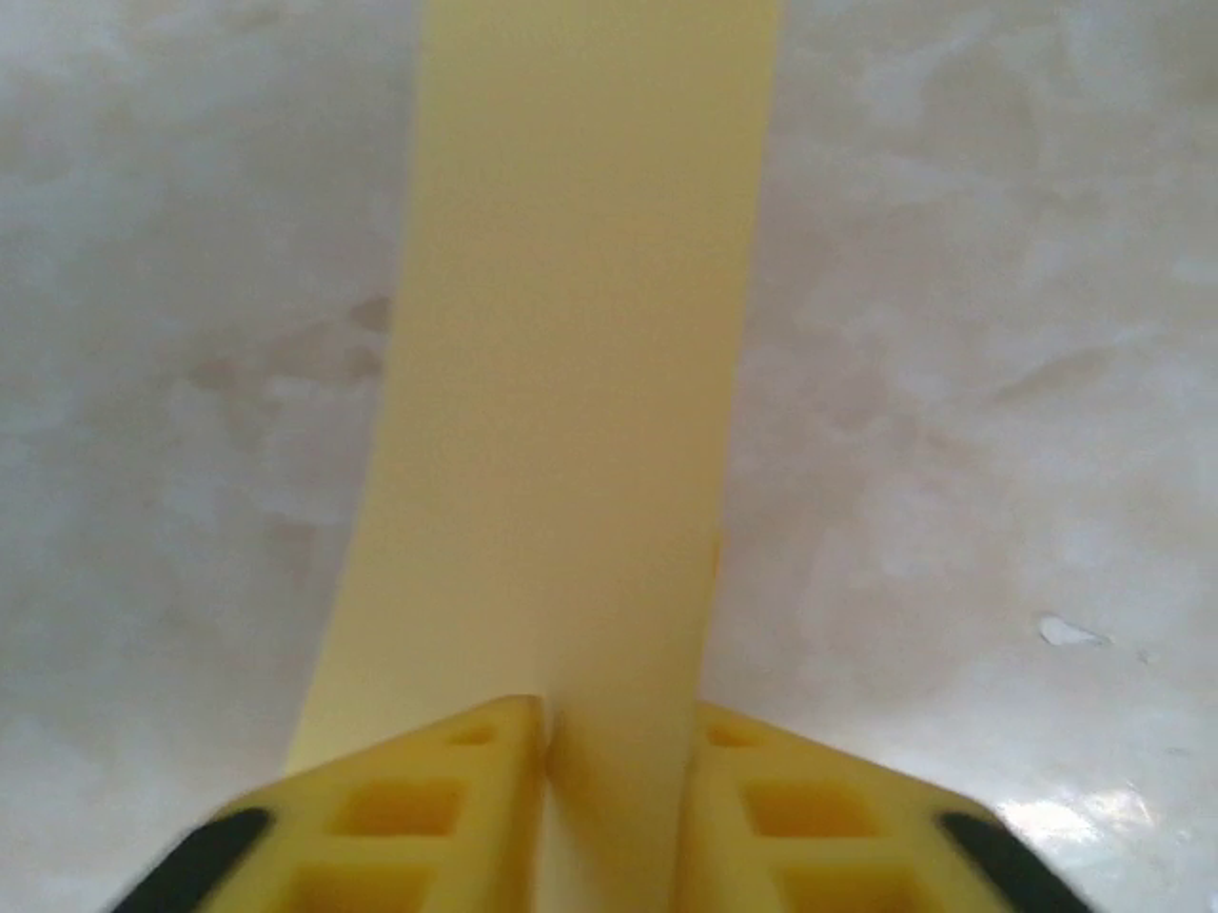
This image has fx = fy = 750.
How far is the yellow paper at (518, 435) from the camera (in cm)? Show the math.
Real size ≈ 6.7 cm
Endpoints: (383, 417), (722, 463)
Size in the image = √((722 − 383)² + (463 − 417)²) = 342 px
Depth = focal length × real size / size in the image = 750 × 6.7 / 342 = 14.7 cm
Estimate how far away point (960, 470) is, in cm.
13.8
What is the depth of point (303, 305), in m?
0.15
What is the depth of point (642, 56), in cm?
14.7
